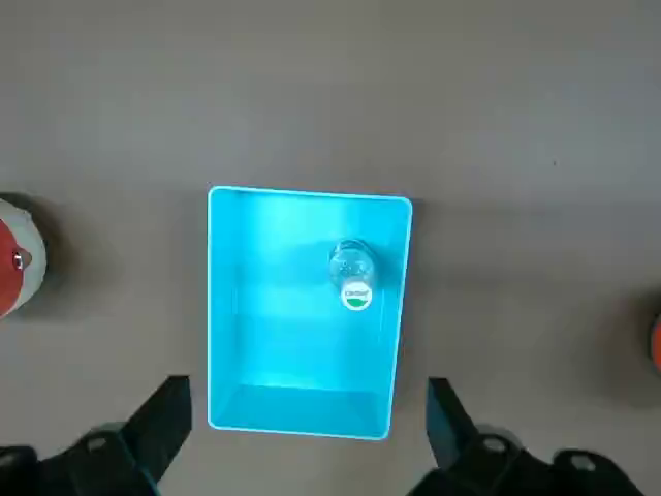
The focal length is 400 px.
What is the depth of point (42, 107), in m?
0.553
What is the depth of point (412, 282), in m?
0.591
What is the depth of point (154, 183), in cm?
57.0
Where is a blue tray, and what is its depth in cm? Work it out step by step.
Position in the image: (232, 309)
Opposite edges: (296, 434), (311, 192)
Span in pixels = √((311 - 296)² + (434 - 192)²) = 242 px
True span ≈ 33.2 cm
Distance = focal length × true span / span in pixels = 400 × 33.2 / 242 = 54.9 cm
